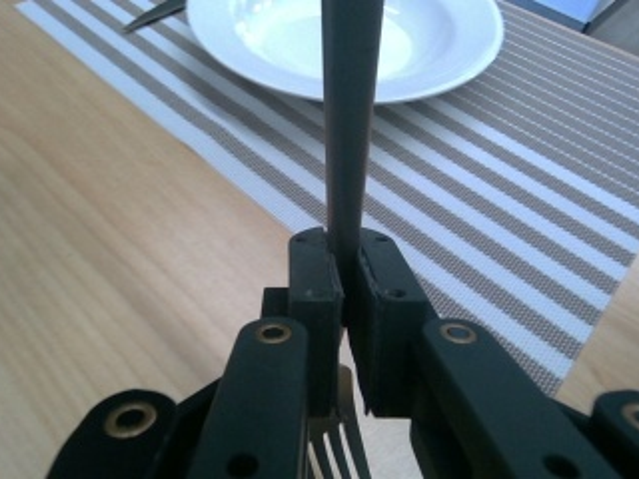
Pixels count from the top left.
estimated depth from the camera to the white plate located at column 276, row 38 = 31 cm
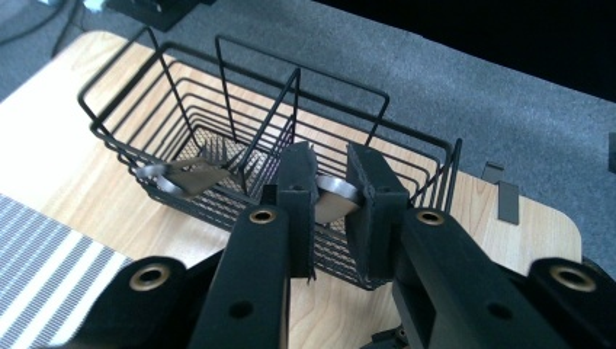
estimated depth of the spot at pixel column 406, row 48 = 135 cm
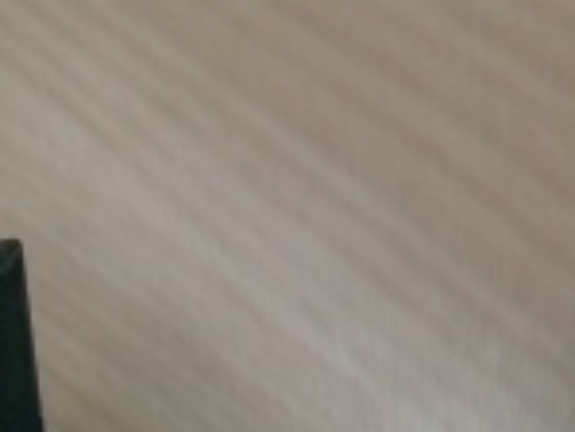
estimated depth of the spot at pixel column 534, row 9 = 14 cm
